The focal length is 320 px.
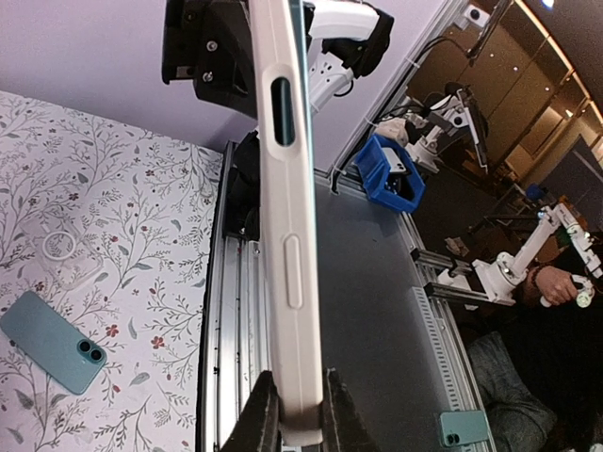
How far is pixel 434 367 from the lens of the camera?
1.854 feet

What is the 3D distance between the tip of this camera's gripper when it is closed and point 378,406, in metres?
0.453

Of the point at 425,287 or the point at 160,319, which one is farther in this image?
the point at 425,287

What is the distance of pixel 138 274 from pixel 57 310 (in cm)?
13.4

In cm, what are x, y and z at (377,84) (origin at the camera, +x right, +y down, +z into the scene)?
(18.5, -32.2, 69.4)

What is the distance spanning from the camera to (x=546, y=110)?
356.9 cm

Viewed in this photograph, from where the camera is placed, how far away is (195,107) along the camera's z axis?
68.9cm

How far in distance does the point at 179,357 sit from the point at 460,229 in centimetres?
336.3

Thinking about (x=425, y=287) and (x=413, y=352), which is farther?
(x=425, y=287)

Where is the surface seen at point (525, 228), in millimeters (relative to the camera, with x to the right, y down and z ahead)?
(2242, 68, 2641)

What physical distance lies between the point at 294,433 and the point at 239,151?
1.708ft

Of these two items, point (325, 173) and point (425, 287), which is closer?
point (425, 287)

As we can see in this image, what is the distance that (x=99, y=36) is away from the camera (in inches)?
20.83

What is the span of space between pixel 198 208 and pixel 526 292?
3.093 feet

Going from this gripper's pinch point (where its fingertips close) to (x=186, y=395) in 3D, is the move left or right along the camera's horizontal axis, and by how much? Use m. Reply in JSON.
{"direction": "left", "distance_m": 0.140}

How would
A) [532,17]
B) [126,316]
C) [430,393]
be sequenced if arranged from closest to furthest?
[126,316], [430,393], [532,17]

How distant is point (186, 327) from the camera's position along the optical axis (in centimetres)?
41.1

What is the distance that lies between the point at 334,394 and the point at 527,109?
5068 mm

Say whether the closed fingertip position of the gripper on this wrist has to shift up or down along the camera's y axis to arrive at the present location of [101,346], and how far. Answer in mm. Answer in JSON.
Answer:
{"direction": "down", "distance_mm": 105}

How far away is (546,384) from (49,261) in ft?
3.792

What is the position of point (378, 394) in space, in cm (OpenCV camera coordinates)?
(13.2, 28.6, 46.9)

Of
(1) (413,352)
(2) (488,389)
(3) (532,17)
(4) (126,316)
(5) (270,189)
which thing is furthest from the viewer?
(3) (532,17)

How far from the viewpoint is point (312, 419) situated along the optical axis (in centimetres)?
6.8

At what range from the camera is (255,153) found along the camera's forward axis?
527 mm

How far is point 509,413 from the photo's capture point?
648 millimetres

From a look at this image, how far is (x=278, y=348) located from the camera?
71 millimetres

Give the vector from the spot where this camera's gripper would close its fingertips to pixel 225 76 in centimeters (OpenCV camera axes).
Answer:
(-4.5, -14.0, 8.6)
